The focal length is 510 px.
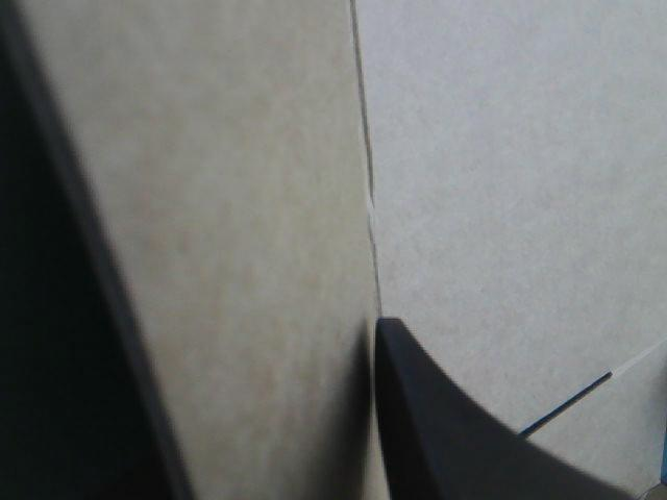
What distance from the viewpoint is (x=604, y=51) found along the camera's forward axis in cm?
17.9

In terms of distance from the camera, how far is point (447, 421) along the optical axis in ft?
0.248

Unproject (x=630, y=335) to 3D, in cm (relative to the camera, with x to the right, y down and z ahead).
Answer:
(13.5, 5.0, 23.4)

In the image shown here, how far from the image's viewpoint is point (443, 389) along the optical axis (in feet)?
0.279

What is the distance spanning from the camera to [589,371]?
22.3 cm

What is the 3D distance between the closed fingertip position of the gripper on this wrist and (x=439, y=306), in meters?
0.056

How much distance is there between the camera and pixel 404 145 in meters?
0.142

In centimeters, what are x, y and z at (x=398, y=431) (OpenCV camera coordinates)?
(1.2, 3.6, 8.9)

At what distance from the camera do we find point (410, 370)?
91mm

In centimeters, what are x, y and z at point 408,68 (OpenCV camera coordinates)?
(2.1, -4.1, 13.7)

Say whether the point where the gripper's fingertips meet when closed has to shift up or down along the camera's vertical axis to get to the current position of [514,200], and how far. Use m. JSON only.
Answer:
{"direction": "up", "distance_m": 0.039}

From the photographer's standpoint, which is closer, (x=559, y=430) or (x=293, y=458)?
(x=293, y=458)

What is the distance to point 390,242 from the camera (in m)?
0.148

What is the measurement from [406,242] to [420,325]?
1.16 inches

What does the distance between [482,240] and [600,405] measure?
0.125m

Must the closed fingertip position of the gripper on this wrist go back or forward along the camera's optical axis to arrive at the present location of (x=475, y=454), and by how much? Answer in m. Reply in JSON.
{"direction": "back", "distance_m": 0.054}

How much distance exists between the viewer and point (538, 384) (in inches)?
8.04

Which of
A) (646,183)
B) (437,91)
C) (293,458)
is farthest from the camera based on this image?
(646,183)

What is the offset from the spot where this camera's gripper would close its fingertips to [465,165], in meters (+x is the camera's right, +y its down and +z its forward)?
(0.040, -0.050, 0.036)

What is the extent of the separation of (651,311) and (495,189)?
0.427ft

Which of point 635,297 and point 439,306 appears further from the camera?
point 635,297

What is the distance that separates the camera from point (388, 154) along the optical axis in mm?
140

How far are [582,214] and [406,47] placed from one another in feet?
0.339

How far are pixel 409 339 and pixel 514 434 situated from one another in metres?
0.034

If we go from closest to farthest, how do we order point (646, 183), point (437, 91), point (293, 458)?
1. point (293, 458)
2. point (437, 91)
3. point (646, 183)

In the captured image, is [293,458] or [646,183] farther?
[646,183]

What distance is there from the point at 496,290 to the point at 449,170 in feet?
0.166
